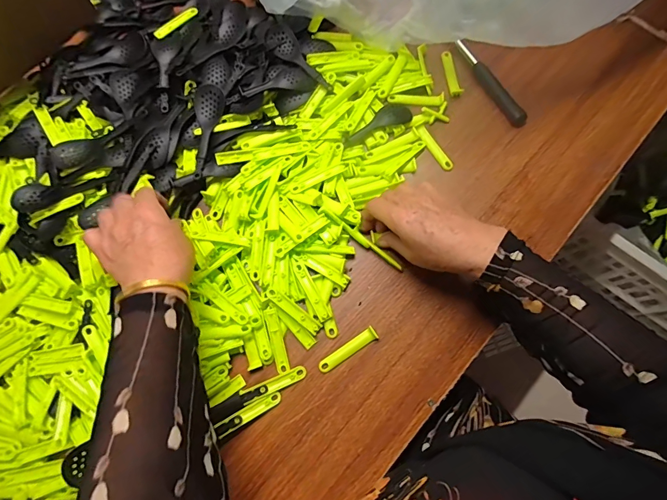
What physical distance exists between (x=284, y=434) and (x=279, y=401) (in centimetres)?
3.5

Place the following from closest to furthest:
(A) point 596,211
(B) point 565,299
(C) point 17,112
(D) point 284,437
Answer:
(B) point 565,299 → (D) point 284,437 → (C) point 17,112 → (A) point 596,211

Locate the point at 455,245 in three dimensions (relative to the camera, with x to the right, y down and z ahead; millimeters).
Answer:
(121, -5, 379)

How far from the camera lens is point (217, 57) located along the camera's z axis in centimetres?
52.6

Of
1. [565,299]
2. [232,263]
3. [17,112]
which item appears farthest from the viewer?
[17,112]

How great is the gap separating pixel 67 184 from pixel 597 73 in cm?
70.6

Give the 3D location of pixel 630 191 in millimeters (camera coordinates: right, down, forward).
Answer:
(694, -137, 892)

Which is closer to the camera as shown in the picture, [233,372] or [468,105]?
[233,372]

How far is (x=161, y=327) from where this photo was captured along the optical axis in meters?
0.328

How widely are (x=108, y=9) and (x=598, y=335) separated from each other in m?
0.757

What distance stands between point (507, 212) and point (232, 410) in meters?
0.405

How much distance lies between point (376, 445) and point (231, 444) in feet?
0.522

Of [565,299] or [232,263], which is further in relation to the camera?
[232,263]

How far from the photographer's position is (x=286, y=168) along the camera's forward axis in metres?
0.496

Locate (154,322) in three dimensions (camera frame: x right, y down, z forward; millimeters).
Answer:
(-153, 62, 327)

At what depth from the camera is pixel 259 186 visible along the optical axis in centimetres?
48.3

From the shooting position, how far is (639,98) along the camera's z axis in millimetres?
510

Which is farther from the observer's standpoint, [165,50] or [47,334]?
[165,50]

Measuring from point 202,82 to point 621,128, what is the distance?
0.559 meters

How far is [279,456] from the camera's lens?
1.374 ft

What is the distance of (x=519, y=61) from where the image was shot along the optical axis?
1.686 ft

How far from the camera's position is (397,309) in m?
0.460

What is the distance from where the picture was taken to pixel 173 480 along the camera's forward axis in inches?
10.66
